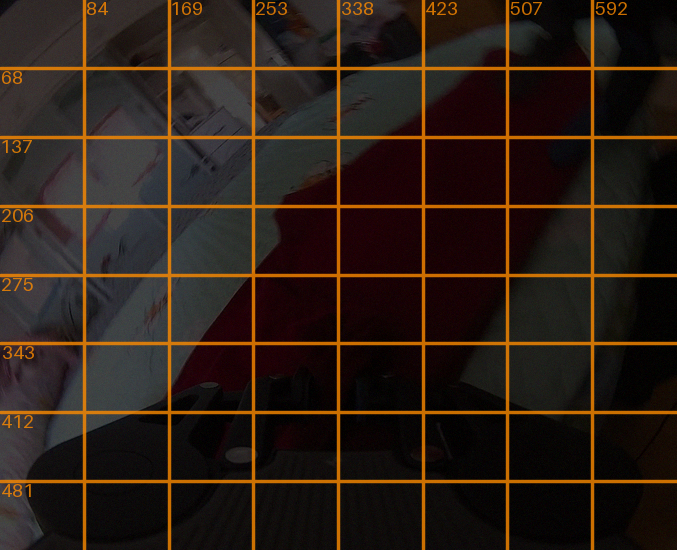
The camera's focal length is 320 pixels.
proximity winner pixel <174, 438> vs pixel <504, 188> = pixel <174, 438>
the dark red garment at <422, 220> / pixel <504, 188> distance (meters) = 0.051
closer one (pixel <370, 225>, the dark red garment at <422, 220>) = dark red garment at <422, 220>
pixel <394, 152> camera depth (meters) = 0.241
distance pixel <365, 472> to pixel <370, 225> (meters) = 0.166
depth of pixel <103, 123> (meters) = 1.601
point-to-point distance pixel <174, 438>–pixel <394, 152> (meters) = 0.248
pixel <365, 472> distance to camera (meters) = 0.056
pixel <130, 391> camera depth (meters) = 0.313
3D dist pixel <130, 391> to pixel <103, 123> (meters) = 2.329
